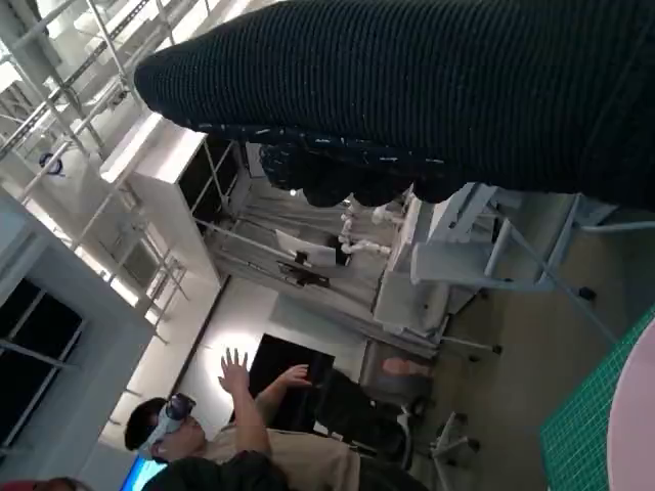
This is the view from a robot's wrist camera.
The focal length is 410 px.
The distance from the camera to the spot at (635, 396) is twenty-nine centimetres.
The real-world distance between the spot at (614, 469) and the spot at (635, 396) is approximately five centimetres.
The depth of the spot at (614, 469) is twenty-seven centimetres.
